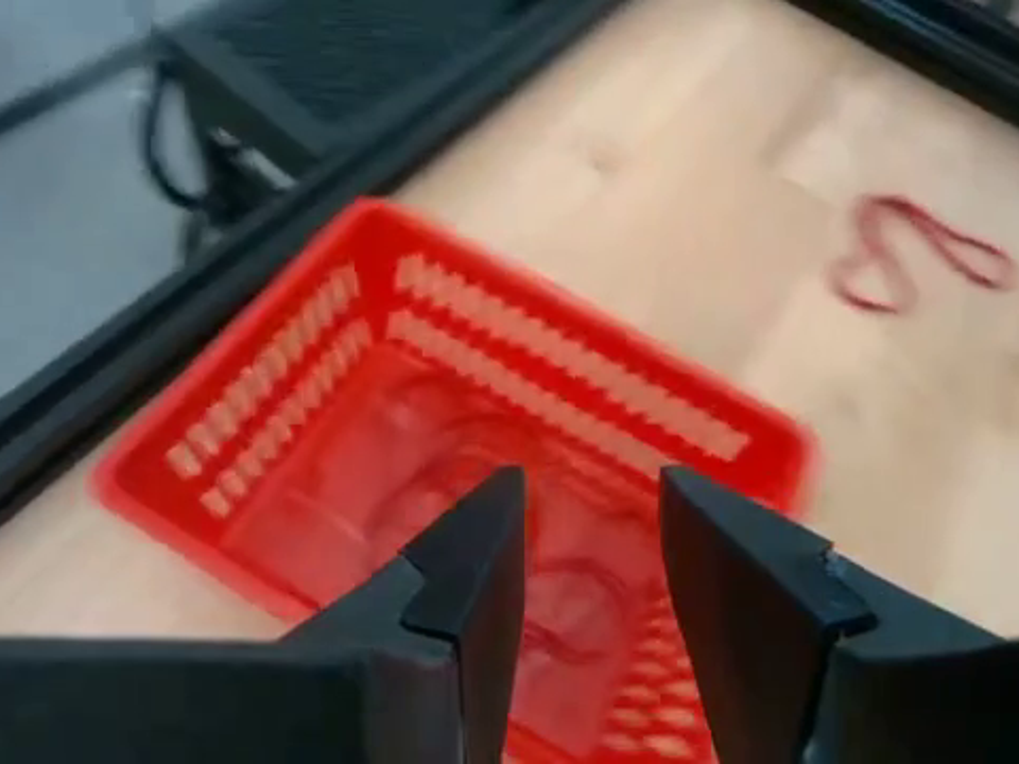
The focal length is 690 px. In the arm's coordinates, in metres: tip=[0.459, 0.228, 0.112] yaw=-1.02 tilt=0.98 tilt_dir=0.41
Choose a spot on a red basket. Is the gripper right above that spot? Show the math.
Red basket: pixel (412, 368)
Going straight down, the gripper lands at: (489, 671)
Gap right in the picture ≈ -0.032 m
Gap up in the picture ≈ 0.097 m
Picture right, in the arm's axes = (cos(yaw), sin(yaw)) = (cos(-1.02), sin(-1.02)) = (0.523, -0.852)
Picture up, in the arm's axes = (-sin(yaw), cos(yaw)) = (0.852, 0.523)
Move = gap right · picture right + gap up · picture up = -0.032 · (0.523, -0.852) + 0.097 · (0.852, 0.523) = (0.066, 0.078) m
Target = tip + move = (0.459, 0.228) + (0.066, 0.078) = (0.525, 0.306) m
Distance to move = √(0.066² + 0.078²) = 0.102 m
Lined up (within 0.02 m)? 0.102 ≥ 0.02, so no
